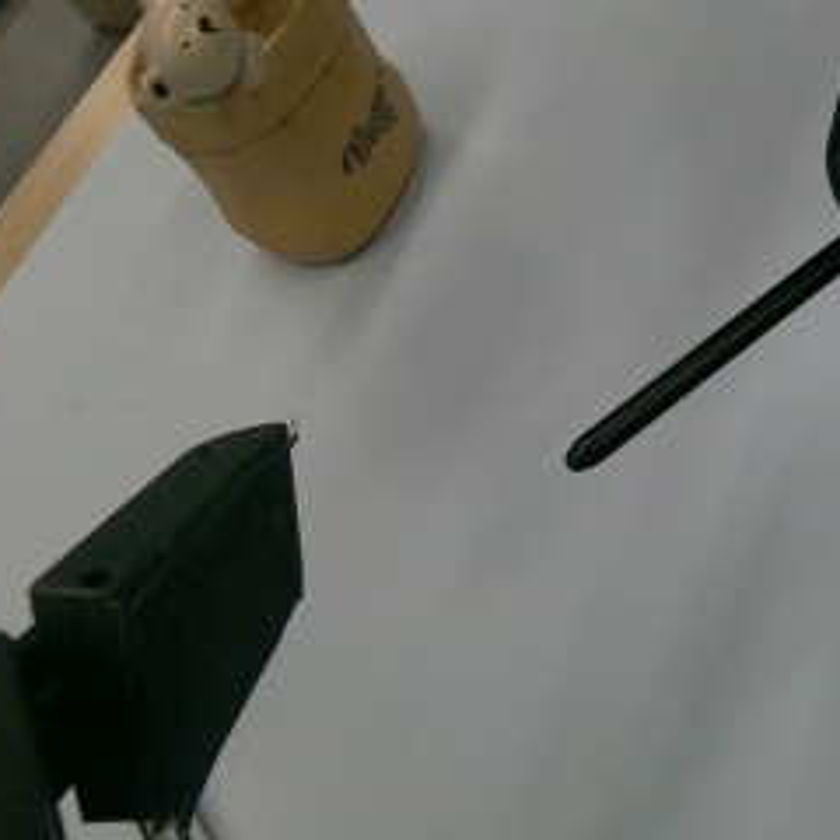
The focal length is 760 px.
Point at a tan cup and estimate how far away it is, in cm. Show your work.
Pixel: (299, 148)
Opposite edges: (203, 185), (381, 60)
Size in the image = sqrt((381 - 203)^2 + (185 - 60)^2) = 218 px
Actual size ≈ 7.5 cm
Depth = focal length * actual size / size in the image = 760 * 7.5 / 218 = 26.1 cm
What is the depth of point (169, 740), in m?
0.069
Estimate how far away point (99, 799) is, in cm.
6.6
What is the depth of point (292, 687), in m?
0.222
